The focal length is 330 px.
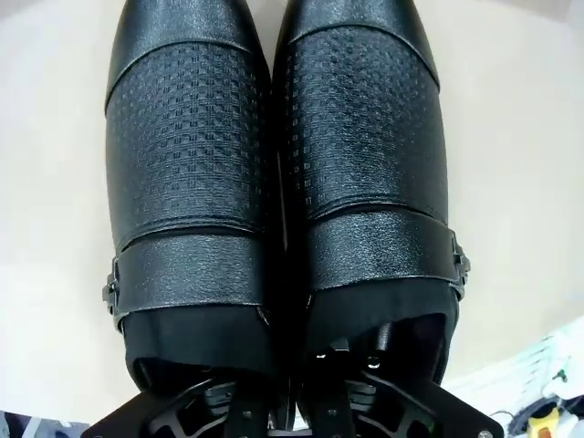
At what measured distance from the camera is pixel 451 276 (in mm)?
109

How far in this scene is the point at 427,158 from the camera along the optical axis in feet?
0.39

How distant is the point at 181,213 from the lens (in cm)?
10.3

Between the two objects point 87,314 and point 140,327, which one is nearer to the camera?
point 140,327

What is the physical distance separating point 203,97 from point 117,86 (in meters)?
0.04

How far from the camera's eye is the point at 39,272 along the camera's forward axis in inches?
7.13

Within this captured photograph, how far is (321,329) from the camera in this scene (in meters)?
0.10

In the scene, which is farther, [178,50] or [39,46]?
[39,46]

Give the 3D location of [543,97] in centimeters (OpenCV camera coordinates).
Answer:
(19.7, -9.9, 19.2)

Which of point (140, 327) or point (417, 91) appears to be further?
point (417, 91)

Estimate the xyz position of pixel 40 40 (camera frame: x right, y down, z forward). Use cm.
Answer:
(-15.5, -11.3, 13.8)

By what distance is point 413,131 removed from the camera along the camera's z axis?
0.12m

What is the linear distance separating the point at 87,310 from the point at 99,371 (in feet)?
0.19

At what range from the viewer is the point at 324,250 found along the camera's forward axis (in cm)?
10.9

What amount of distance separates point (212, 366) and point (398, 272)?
65 mm

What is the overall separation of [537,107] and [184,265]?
0.26 metres

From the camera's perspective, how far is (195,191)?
4.09 inches

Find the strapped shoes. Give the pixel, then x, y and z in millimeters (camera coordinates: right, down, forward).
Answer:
[275,182], at (-6, -15, 123)
